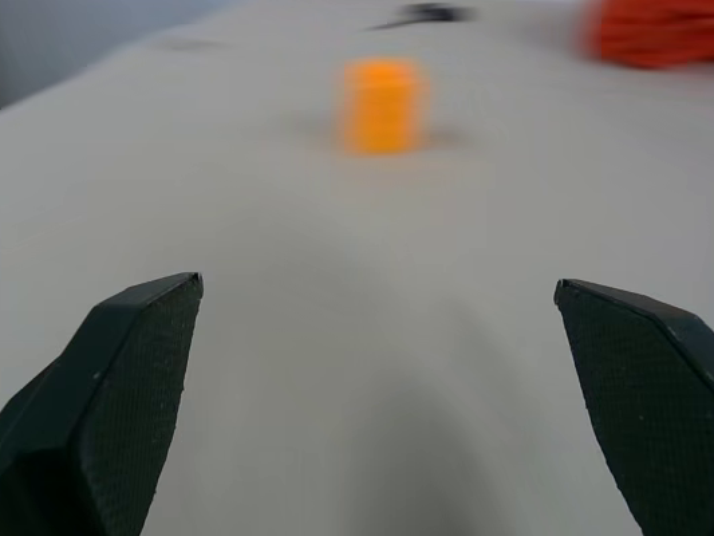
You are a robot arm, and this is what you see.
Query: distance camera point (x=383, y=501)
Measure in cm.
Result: 11.3 centimetres
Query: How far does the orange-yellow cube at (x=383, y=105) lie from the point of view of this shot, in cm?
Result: 25.4 centimetres
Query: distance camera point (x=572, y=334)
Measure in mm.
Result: 100 millimetres
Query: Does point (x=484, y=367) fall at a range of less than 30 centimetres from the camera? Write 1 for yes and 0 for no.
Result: 1
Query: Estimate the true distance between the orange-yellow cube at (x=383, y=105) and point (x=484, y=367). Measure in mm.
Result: 155 millimetres
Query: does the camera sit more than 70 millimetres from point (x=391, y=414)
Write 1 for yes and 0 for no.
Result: 1
